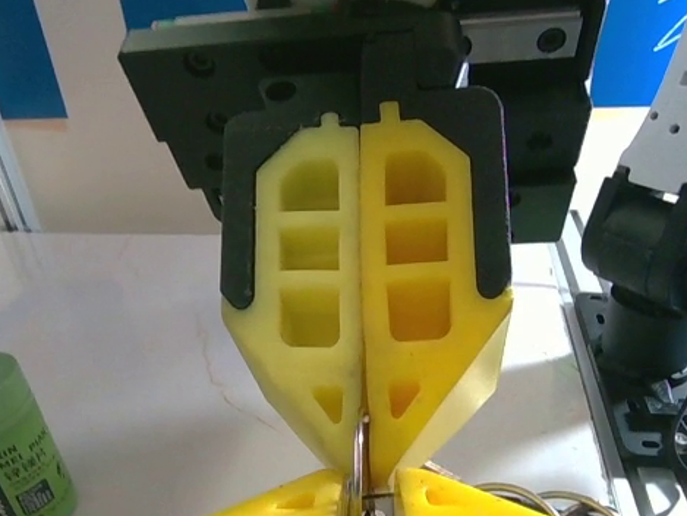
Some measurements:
The depth offset of the surface at (270, 412) relative to the surface at (281, 94) is thirty centimetres.
From the lens, the surface at (356, 115) is about eleven centimetres away.
In the real scene, the surface at (330, 151) and the surface at (281, 94) are separated by three centimetres, point to point.
The surface at (213, 52) is at a depth of twelve centimetres.
Out of the surface at (114, 76) and the surface at (330, 151), the one further from the camera is the surface at (114, 76).
Taking depth into account, the surface at (114, 76) and the surface at (356, 115) are seventy-two centimetres apart.
Along the camera's viewing axis, the surface at (284, 386) is nine centimetres out.
